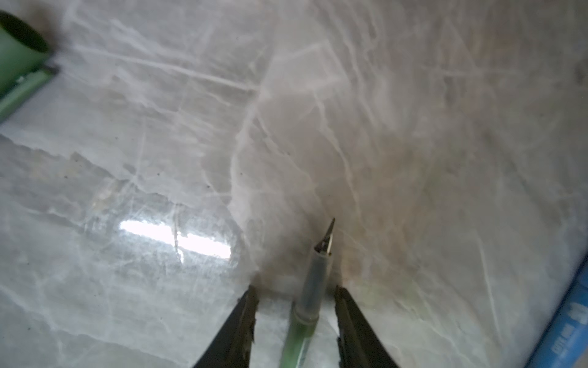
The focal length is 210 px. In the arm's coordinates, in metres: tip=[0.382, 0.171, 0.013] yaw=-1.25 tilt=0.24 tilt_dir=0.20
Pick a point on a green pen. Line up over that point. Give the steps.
Green pen: at (304, 306)
Going straight down, the gripper lands at: (291, 301)
Gap right in the picture ≈ 0.006 m
Gap up in the picture ≈ 0.001 m
Picture right, in the arm's axes = (cos(yaw), sin(yaw)) = (cos(-1.25), sin(-1.25)) = (0.315, -0.949)
Picture up, in the arm's axes = (-sin(yaw), cos(yaw)) = (0.949, 0.315)
Move = gap right × picture right + gap up × picture up = 0.006 × (0.315, -0.949) + 0.001 × (0.949, 0.315) = (0.003, -0.005) m
Target = tip + move = (0.382, 0.171) + (0.003, -0.005) = (0.385, 0.166) m
Distance to move = √(0.003² + (-0.005)²) = 0.006 m
Lined up before moving (within 0.02 m)? 0.006 < 0.02, so yes
